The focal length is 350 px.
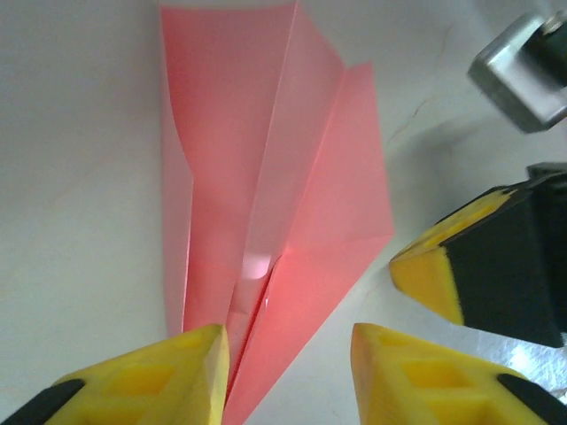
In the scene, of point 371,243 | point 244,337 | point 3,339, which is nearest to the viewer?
point 3,339

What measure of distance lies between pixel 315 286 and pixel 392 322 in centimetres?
5.3

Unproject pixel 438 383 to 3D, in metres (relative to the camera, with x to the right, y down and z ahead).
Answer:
(0.032, 0.036, 0.072)

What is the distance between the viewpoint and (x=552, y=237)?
0.428 ft

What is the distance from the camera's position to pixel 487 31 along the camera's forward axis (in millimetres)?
233

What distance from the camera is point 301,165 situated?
0.179m

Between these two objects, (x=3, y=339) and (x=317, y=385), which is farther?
(x=317, y=385)

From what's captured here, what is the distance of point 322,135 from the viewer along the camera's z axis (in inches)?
7.25

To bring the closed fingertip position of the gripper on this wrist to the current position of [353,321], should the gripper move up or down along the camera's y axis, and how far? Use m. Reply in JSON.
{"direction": "down", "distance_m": 0.024}

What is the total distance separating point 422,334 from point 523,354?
0.092m

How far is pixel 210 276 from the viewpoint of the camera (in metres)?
0.160

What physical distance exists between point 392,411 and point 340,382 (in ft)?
0.444

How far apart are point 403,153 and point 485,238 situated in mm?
82

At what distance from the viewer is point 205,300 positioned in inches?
6.27

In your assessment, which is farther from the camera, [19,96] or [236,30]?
[236,30]

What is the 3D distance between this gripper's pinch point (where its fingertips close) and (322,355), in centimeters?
9.7

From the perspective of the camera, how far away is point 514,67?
0.135m

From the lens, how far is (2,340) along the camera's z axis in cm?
13.1

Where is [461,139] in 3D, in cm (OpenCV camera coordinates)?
(11.3, -4.6, 22.1)

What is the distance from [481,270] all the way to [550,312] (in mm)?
28

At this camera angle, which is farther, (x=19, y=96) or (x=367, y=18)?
(x=367, y=18)

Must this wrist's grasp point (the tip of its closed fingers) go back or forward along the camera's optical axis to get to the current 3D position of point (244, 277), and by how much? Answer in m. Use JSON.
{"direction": "forward", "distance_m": 0.073}

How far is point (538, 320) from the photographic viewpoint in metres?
0.132

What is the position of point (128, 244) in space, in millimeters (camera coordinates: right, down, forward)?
(-66, 14, 148)

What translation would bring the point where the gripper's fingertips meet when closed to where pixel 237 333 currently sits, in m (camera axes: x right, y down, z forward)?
(-0.023, 0.022, 0.070)

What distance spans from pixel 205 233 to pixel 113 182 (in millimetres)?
44

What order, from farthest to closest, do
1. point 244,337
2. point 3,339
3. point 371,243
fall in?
point 371,243 → point 244,337 → point 3,339
